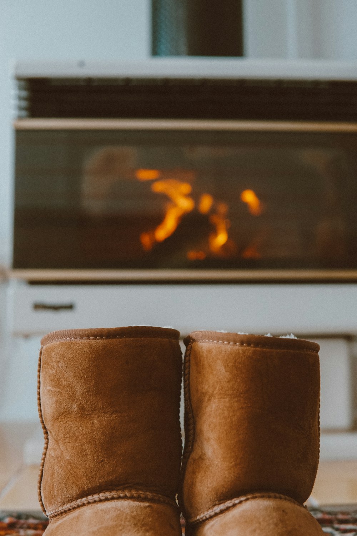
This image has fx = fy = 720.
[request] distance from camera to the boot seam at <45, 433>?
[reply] 74.6cm
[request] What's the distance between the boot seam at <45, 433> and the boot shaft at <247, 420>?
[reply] 21.2cm
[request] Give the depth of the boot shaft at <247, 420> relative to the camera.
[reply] 70.6cm
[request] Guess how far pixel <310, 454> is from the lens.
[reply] 72.4cm
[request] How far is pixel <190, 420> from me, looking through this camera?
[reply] 74.3cm
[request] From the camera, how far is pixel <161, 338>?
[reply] 73.5cm
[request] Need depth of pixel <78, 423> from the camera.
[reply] 71.7cm
